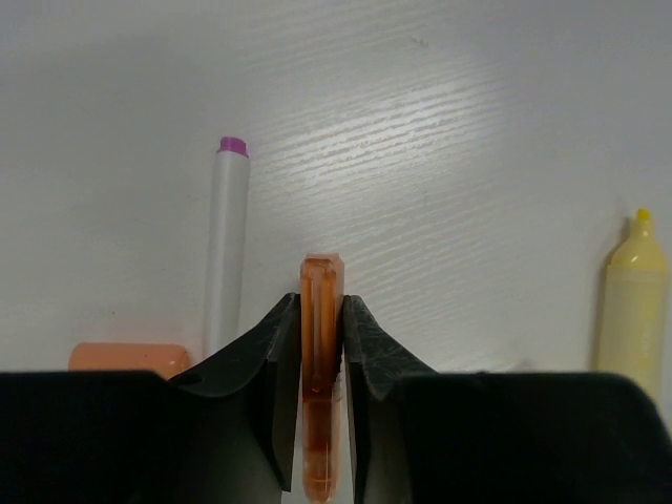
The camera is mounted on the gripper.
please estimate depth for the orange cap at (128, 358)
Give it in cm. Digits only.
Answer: 14.6
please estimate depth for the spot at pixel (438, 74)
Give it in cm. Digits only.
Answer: 17.0
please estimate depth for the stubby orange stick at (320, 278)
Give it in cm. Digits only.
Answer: 12.2
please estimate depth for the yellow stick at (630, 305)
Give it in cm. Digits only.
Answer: 16.3
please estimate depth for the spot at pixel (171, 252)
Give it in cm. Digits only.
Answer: 16.0
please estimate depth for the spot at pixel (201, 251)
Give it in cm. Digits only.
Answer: 16.1
